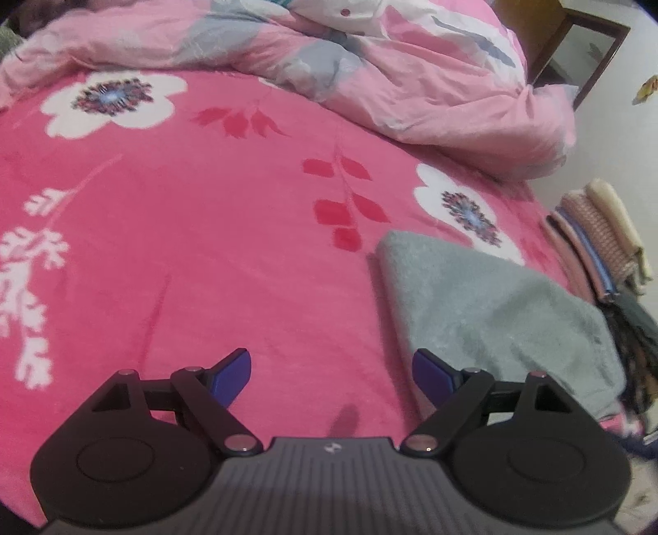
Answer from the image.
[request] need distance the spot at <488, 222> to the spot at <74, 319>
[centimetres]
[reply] 60
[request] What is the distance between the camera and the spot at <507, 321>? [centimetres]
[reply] 29
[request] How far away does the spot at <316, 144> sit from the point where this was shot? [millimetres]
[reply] 410
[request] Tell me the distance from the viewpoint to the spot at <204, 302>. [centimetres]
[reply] 19
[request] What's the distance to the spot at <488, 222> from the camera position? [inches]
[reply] 20
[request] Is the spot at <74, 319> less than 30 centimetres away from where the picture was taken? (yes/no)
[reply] yes
